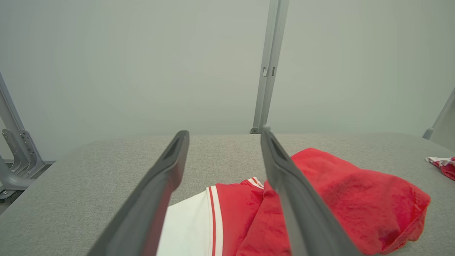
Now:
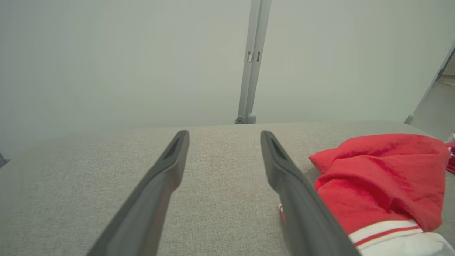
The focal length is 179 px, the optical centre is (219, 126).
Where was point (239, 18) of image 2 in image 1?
[255, 37]
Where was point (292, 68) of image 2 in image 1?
[305, 81]
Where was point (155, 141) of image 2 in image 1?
hidden
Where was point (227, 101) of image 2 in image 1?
[243, 112]
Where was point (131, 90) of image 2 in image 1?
[156, 101]
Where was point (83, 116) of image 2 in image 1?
[113, 123]
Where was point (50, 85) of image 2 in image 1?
[87, 95]
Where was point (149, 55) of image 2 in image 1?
[174, 70]
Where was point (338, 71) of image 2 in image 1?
[352, 84]
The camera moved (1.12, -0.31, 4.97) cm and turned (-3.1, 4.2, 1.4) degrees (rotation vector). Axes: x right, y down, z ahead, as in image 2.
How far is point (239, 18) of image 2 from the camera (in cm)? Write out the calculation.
In image 1: (255, 37)
Lens distortion: small
Without the rotation = (255, 37) rotated by (3.1, -4.2, -1.4) degrees = (240, 25)
Shift in y = 25 − 18 = 7 px, too small to triangulate
Depth by eye ≈ 58.7 cm
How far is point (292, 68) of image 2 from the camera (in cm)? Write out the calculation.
In image 1: (305, 81)
Lens distortion: small
Without the rotation = (305, 81) rotated by (3.1, -4.2, -1.4) degrees = (289, 70)
Shift in x = 289 − 292 = -3 px, too small to triangulate
Depth by eye ≈ 71.4 cm
